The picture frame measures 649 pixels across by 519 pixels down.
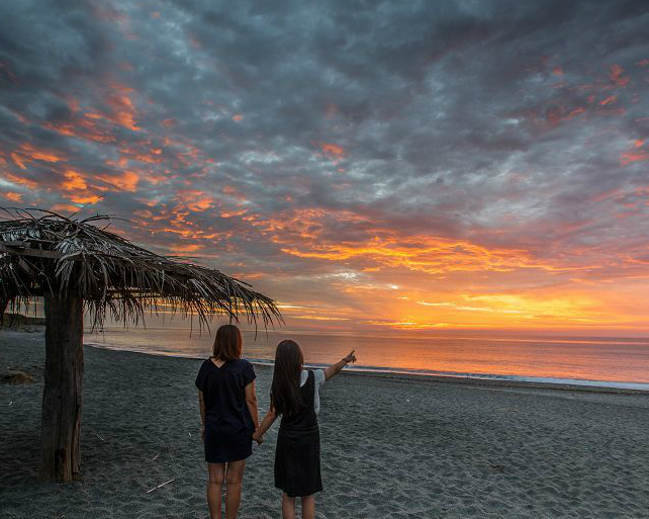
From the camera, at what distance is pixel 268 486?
6276 millimetres

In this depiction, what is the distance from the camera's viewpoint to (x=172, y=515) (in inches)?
199

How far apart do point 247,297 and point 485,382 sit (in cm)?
2216

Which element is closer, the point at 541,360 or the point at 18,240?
the point at 18,240

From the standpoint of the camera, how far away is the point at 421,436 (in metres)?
9.96

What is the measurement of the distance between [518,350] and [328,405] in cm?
7550

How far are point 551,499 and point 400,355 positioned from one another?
50390mm

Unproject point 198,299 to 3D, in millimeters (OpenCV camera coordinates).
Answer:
(-1884, 609, 6345)

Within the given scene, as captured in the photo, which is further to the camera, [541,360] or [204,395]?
[541,360]

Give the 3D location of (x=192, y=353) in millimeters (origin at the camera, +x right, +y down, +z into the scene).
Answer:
(-14156, 10115, 45468)

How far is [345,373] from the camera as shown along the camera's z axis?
25564mm

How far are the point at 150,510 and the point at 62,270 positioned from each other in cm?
307

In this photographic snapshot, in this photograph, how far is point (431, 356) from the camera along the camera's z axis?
186 ft

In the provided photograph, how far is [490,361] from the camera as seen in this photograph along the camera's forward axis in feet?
165

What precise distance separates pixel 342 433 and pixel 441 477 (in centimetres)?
304

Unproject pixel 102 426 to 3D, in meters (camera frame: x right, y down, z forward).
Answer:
(-4.75, 3.58, 9.07)

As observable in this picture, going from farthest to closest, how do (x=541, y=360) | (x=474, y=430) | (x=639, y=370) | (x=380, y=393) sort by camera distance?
(x=541, y=360), (x=639, y=370), (x=380, y=393), (x=474, y=430)

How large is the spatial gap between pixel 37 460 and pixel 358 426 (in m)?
6.68

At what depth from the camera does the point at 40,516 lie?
486 centimetres

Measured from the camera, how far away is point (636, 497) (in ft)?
22.3

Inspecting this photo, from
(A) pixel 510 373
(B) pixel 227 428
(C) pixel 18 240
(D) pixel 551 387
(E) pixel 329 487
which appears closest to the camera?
(B) pixel 227 428

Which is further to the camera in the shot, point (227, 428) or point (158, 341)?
point (158, 341)

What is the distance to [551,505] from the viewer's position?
6263mm
